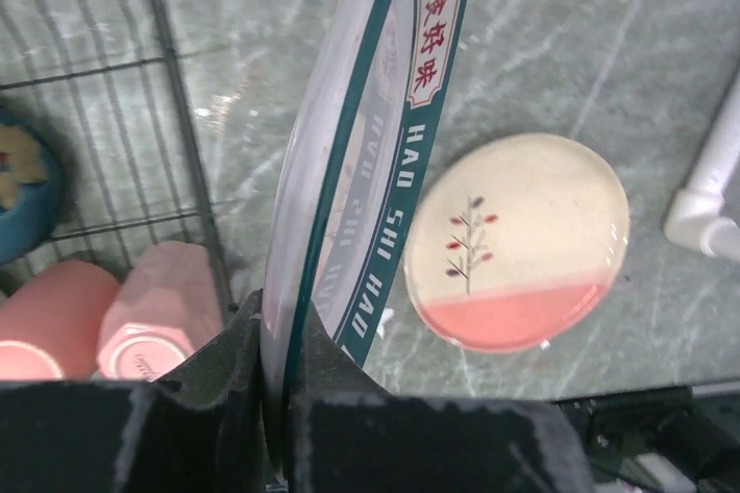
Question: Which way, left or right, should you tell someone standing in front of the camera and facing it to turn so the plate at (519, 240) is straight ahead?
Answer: left

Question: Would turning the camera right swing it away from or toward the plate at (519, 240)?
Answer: toward

